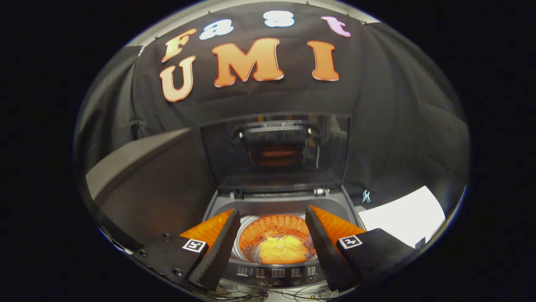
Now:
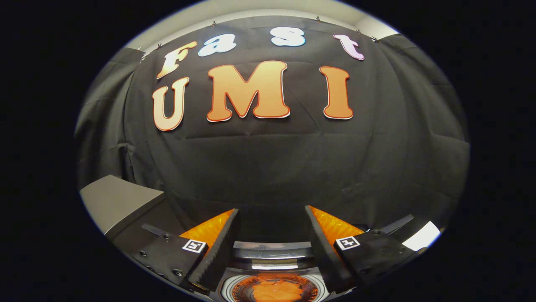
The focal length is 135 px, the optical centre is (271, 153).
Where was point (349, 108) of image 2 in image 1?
[335, 72]
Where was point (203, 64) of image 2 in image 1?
[206, 45]
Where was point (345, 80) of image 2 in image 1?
[331, 51]
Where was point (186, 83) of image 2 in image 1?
[192, 60]
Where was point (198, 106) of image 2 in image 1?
[206, 76]
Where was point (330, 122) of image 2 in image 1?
[319, 82]
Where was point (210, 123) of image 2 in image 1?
[217, 88]
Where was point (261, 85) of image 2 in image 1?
[259, 56]
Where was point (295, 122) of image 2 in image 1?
[288, 82]
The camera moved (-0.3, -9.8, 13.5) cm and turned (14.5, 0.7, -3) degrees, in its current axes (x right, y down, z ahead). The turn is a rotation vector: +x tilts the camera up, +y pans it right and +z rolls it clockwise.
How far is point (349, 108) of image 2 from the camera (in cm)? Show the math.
In image 1: (335, 72)
Lens distortion: too large to triangulate
Depth ≈ 55.0 cm
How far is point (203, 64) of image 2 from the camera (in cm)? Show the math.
In image 1: (206, 45)
Lens distortion: too large to triangulate
Depth ≈ 48.5 cm
